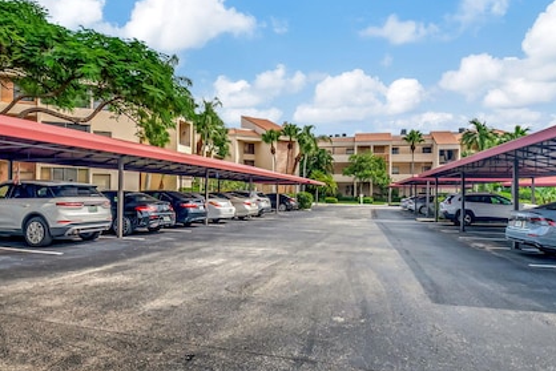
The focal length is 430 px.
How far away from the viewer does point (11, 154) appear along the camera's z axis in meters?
13.6

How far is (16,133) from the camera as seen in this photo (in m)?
8.55

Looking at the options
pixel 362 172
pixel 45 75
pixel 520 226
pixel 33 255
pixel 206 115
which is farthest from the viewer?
pixel 362 172

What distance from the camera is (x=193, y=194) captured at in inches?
724

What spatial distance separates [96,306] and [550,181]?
34.1 meters

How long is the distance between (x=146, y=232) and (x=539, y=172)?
21.8 m

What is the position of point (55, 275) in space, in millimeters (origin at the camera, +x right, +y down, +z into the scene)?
(-3866, 1566, 7119)

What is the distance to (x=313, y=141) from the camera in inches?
2386

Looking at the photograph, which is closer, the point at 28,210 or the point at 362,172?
the point at 28,210

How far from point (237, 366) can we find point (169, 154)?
11.8 metres

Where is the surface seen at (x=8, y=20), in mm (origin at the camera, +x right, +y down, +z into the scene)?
(-9140, -5596, 13946)

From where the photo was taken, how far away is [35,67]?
50.9 ft

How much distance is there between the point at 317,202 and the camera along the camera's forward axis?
195ft

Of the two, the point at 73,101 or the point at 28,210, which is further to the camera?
the point at 73,101

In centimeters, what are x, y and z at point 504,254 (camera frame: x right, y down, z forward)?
(576, 178, 1143)

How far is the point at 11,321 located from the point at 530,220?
1060cm

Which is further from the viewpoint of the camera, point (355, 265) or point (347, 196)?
point (347, 196)

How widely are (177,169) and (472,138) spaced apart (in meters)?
45.7

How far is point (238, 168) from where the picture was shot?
21831 mm

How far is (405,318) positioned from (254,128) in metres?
64.3

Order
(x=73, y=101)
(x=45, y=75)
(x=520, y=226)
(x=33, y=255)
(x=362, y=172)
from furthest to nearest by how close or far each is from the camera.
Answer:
(x=362, y=172), (x=73, y=101), (x=45, y=75), (x=520, y=226), (x=33, y=255)

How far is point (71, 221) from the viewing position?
10.4 meters

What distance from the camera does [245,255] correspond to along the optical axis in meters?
10.1
